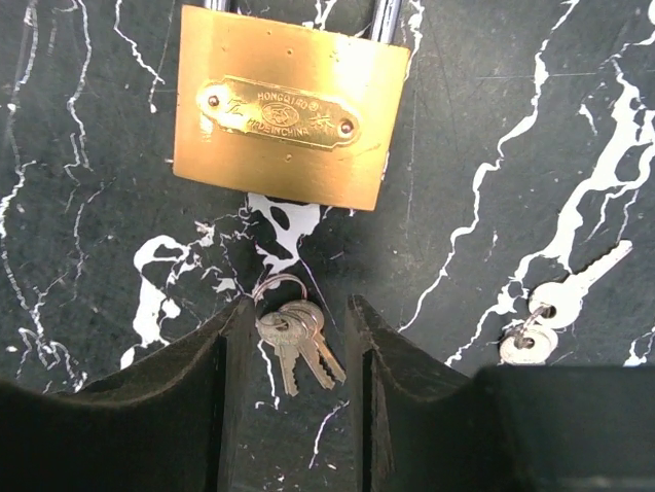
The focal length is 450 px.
If the gripper's lateral error is its position minus the key at pixel 560,295's, with leftward positive in the camera view, is that error negative or positive?
A. positive
B. negative
A.
Measuring sideways from the key at pixel 560,295, which edge of the frame, left or right, could a ruler reach only in the longest distance?
A. left
B. right
A.
In a top-to-bottom list of what's in the photo, would the padlock be placed after the key at pixel 560,295?
A. no
B. yes
A.
